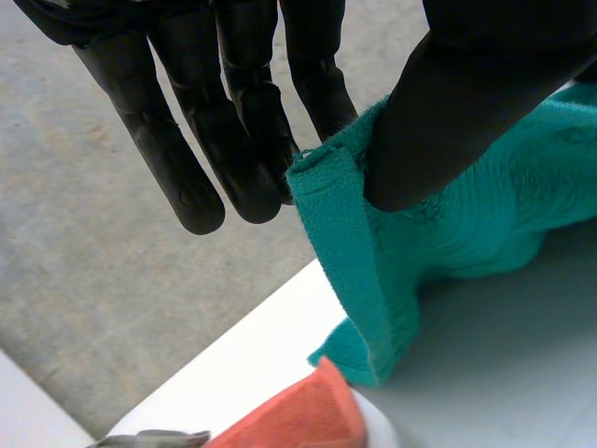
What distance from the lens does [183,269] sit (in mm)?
662

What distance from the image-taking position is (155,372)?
654 millimetres

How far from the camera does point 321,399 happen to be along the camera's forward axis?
0.344 meters

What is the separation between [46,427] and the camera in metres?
0.581

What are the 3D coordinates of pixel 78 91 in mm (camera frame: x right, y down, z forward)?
(-357, -219, 588)

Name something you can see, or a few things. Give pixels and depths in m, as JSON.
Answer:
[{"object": "orange cloth", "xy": [299, 420], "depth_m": 0.334}]

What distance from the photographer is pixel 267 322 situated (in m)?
0.618

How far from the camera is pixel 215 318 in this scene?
26.95 inches

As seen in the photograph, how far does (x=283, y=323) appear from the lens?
0.583 metres

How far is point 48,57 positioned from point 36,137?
0.418ft

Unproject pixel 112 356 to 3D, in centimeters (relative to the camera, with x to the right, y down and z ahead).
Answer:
(-32.4, 22.4, 63.0)

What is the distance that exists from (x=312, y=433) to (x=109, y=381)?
47.4 cm

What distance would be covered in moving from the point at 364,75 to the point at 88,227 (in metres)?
0.601

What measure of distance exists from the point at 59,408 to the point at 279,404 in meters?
0.466

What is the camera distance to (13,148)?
0.562 meters
